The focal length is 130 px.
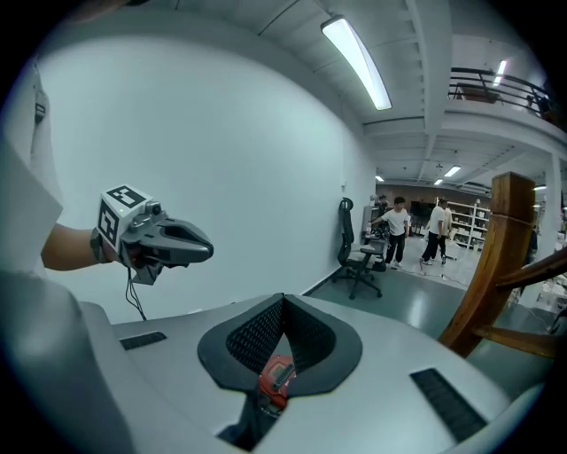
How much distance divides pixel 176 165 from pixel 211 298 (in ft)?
2.594

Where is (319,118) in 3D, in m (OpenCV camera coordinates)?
(0.356, -1.091, 1.095)

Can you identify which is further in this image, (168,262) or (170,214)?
(170,214)

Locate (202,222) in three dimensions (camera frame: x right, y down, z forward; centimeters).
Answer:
(-43.5, -2.9, 65.2)

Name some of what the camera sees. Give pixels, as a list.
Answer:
- vacuum (276, 380)

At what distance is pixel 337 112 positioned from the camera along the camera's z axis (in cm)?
128.0

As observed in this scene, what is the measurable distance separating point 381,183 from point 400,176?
0.886 m

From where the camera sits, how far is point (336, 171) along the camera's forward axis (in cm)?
142.9

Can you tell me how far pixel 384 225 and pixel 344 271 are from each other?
158.9 cm

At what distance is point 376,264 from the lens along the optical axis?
1264 mm

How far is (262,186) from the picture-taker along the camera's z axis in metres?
0.854

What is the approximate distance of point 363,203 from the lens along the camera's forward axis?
2266mm

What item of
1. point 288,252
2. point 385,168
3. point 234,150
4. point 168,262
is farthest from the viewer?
point 385,168

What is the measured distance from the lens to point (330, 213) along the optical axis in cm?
147.5

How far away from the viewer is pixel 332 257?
173.4 cm

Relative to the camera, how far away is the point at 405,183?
14.109 feet

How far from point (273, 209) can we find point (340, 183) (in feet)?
3.474

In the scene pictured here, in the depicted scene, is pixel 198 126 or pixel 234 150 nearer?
pixel 198 126
